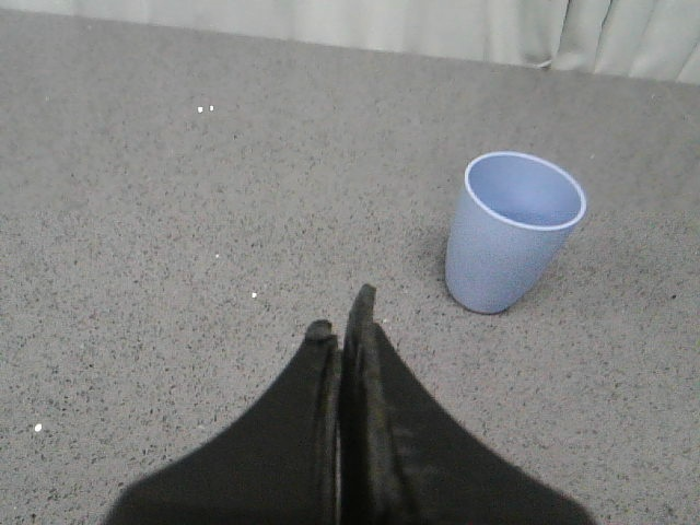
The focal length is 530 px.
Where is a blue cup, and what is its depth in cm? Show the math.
Pixel: (521, 205)
Edge pixels: (452, 294), (546, 160)
Size in the image = √((546 − 452)² + (294 − 160)²) = 164 px
Real size ≈ 11.7 cm
Depth = focal length × real size ÷ size in the image = 530 × 11.7 ÷ 164 = 37.8 cm
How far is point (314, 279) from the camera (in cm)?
41.1
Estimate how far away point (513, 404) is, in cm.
35.5
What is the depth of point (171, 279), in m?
0.397
